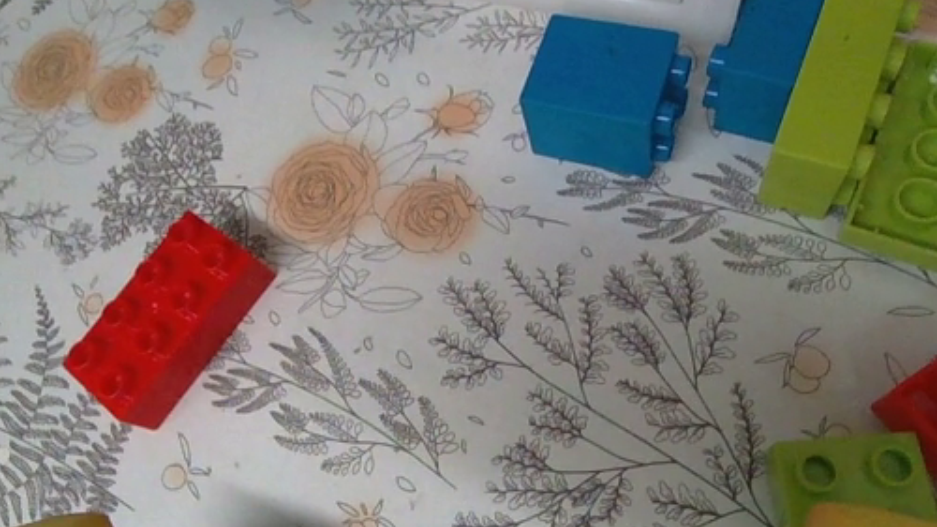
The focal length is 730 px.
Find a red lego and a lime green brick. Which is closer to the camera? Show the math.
Red lego: at (197, 286), depth: about 22.8 cm
Lime green brick: at (851, 60), depth: about 19.1 cm
Comparison: 19.1 < 22.8
Closer to the camera: lime green brick
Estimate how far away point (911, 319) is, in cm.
19.4
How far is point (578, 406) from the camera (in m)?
0.207
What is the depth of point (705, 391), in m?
0.200
